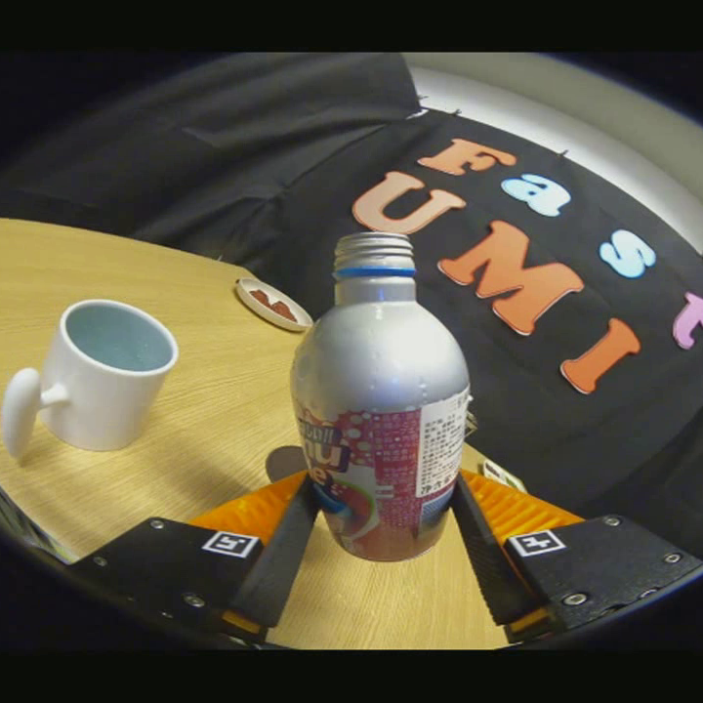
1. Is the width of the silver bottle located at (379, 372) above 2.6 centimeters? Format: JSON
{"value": true}
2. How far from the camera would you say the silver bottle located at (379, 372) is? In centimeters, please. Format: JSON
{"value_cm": 9.5}
